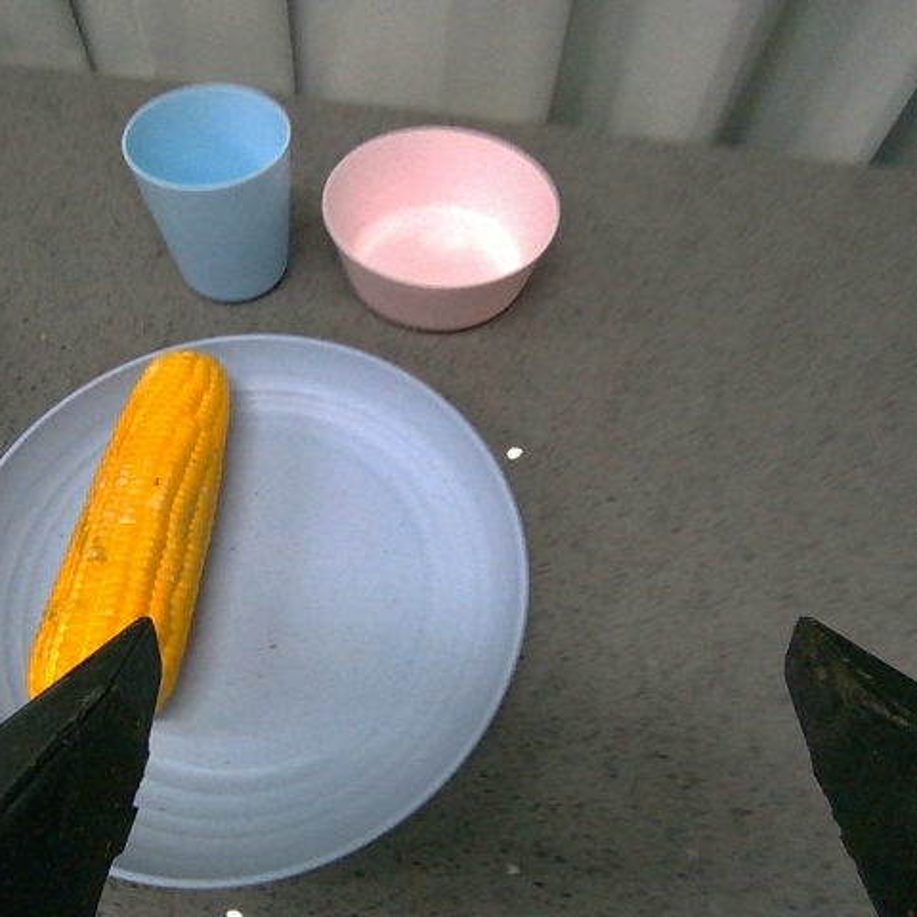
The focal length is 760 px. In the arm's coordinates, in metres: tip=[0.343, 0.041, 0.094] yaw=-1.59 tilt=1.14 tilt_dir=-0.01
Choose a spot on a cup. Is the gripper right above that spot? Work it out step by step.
Cup: pixel (207, 148)
Spot straight below the gripper: (425, 864)
Offset right in the picture: about -0.107 m
Offset up in the picture: about 0.311 m
Picture right, in the arm's axes = (cos(yaw), sin(yaw)) = (cos(-1.59), sin(-1.59)) = (-0.019, -1.000)
Picture up, in the arm's axes = (-sin(yaw), cos(yaw)) = (1.000, -0.019)
Move = offset right * picture right + offset up * picture up = -0.107 * (-0.019, -1.000) + 0.311 * (1.000, -0.019) = (0.313, 0.101) m
Target = tip + move = (0.343, 0.041) + (0.313, 0.101) = (0.656, 0.142) m
Length of the move = sqrt(0.313^2 + 0.101^2) = 0.329 m
Lined up (within 0.02 m)? 0.329 >= 0.02, so no
